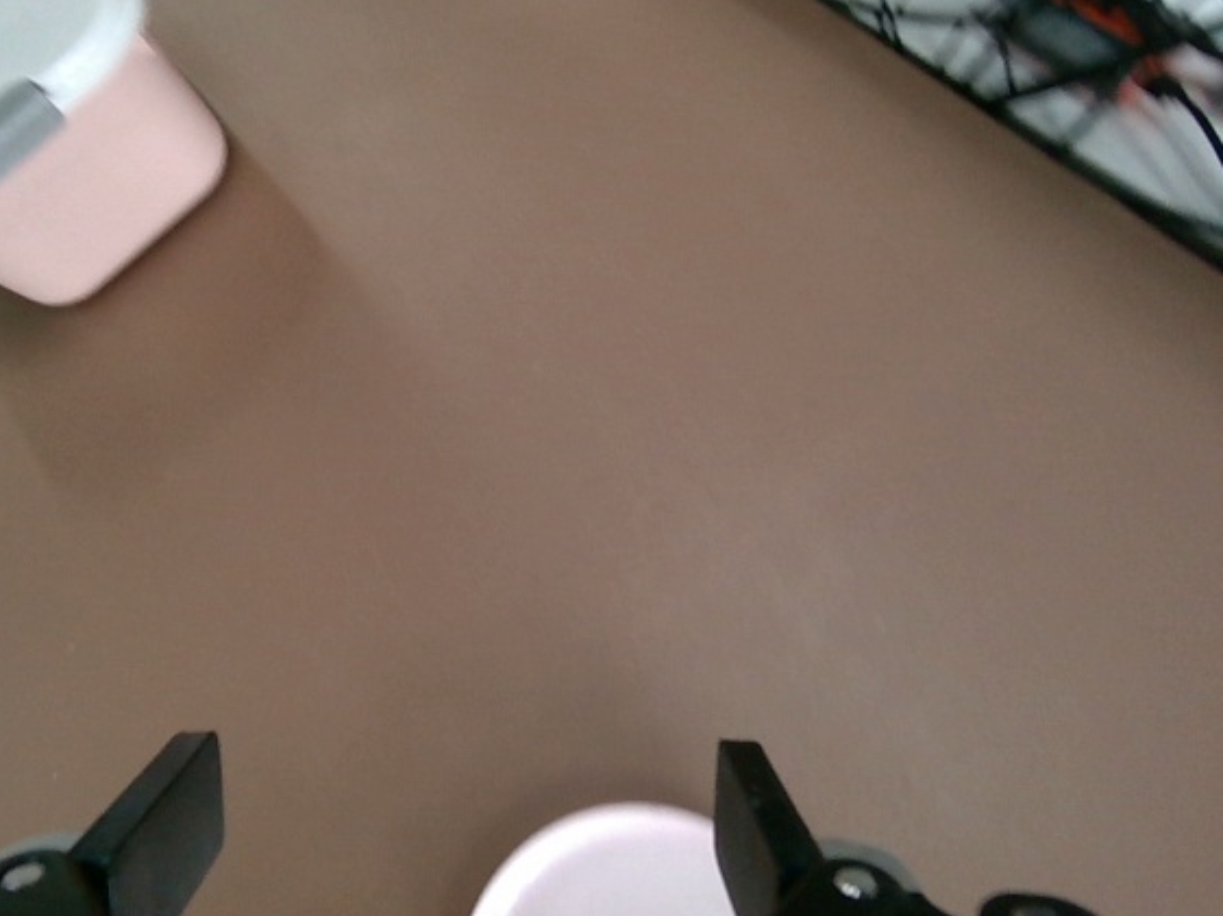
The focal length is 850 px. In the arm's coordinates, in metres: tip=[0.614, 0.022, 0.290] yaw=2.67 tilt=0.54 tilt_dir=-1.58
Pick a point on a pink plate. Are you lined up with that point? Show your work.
Pink plate: at (593, 893)
Where the gripper would land: (658, 764)
Gap right in the image ≈ -0.035 m
Gap up in the image ≈ -0.059 m
Image right, in the arm's axes = (cos(yaw), sin(yaw)) = (cos(2.67), sin(2.67)) = (-0.891, 0.454)
Image up, in the arm's axes = (-sin(yaw), cos(yaw)) = (-0.454, -0.891)
Move = gap right × image right + gap up × image up = -0.035 × (-0.891, 0.454) + (-0.059) × (-0.454, -0.891) = (0.058, 0.037) m
Target = tip + move = (0.614, 0.022) + (0.058, 0.037) = (0.672, 0.059) m
Length of the move = √(0.058² + 0.037²) = 0.069 m
Lined up (within 0.02 m)? 0.069 ≥ 0.02, so no
